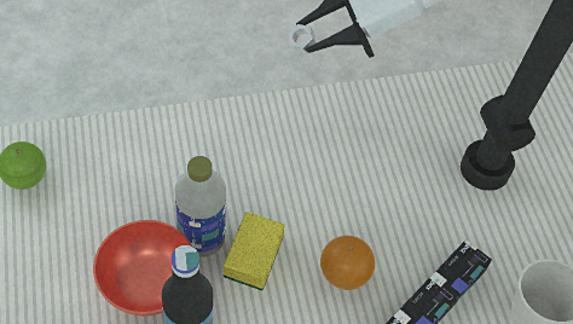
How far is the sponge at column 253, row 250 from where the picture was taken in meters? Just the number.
1.150
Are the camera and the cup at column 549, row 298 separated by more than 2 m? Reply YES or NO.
NO
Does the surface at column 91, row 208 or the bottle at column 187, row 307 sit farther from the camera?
surface at column 91, row 208
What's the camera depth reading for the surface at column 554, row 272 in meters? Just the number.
1.139
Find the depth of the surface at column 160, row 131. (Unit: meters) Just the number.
1.288
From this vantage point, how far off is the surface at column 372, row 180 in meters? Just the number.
1.267
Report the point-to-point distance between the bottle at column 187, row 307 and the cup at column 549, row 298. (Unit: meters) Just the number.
0.493
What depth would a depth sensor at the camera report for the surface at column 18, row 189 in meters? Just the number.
1.194
